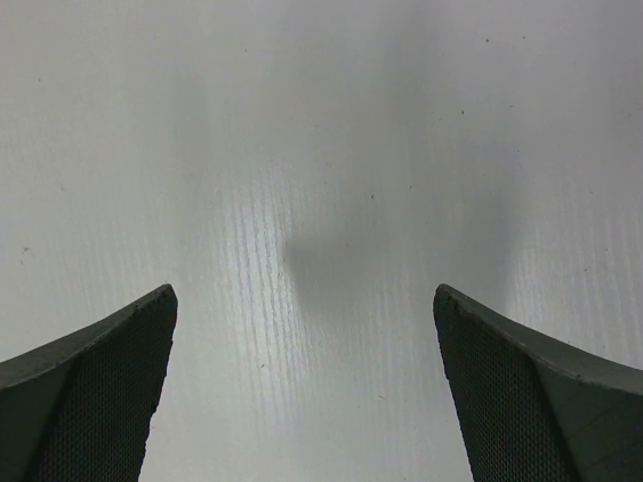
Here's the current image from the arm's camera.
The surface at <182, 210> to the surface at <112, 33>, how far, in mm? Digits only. 91
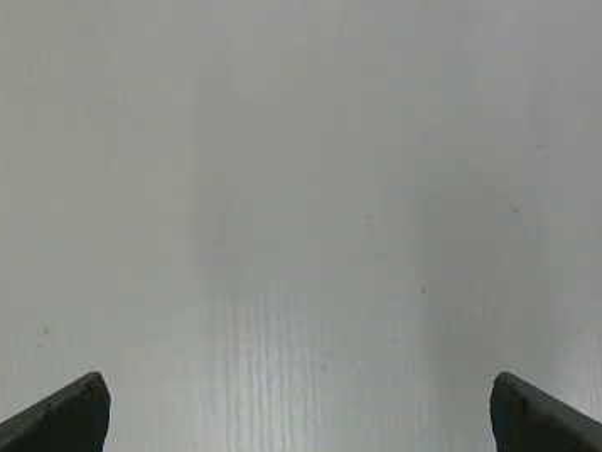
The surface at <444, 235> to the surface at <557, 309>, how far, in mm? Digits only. 53
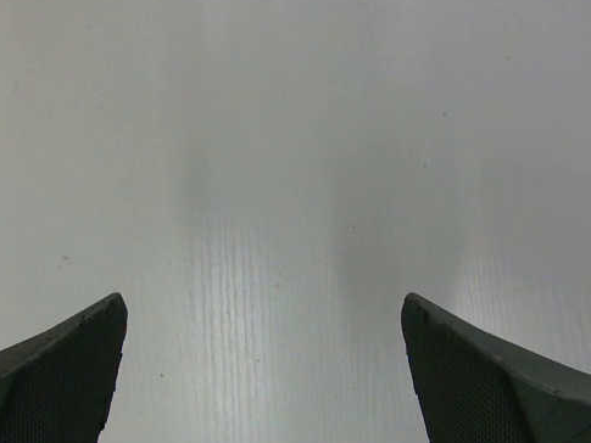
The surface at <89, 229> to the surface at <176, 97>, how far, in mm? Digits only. 99
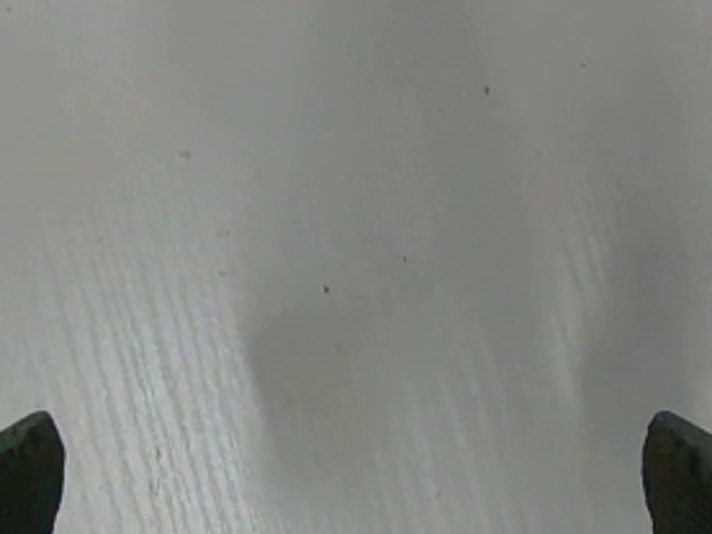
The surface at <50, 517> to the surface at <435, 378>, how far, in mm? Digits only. 79
